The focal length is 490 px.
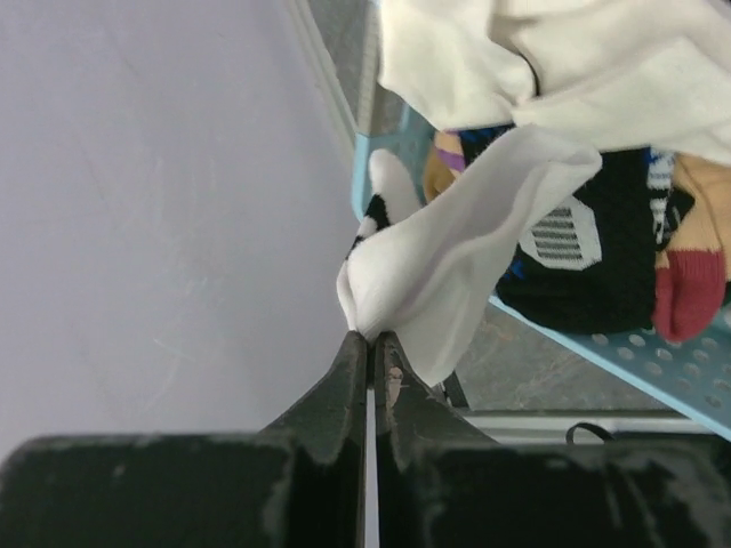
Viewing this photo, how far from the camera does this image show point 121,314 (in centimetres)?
38.6

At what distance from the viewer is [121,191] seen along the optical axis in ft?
1.33

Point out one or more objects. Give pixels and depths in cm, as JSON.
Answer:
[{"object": "plain white cloth", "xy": [597, 69], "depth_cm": 18.9}, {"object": "white sock", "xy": [459, 257], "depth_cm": 14.5}, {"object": "blue basket", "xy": [688, 364], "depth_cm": 25.6}]

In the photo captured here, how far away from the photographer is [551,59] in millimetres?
198

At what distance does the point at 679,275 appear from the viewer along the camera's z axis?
243 millimetres

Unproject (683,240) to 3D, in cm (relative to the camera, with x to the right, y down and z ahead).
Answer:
(15.6, -1.6, 23.5)

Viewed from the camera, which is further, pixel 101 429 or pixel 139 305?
pixel 139 305

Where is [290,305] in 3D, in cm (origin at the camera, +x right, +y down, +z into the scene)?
(-7.1, 3.0, 47.4)

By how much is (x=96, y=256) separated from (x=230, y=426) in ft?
0.57

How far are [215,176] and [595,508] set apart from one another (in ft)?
1.52

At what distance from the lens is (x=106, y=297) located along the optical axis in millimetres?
382

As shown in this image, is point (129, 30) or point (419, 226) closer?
point (419, 226)

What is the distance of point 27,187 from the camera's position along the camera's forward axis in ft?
1.20

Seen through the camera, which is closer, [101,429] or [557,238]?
[557,238]

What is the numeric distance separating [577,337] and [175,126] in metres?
0.37

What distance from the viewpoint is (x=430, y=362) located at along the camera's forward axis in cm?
15.6

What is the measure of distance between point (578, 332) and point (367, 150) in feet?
0.59

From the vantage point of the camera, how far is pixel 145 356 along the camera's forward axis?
38.9 centimetres
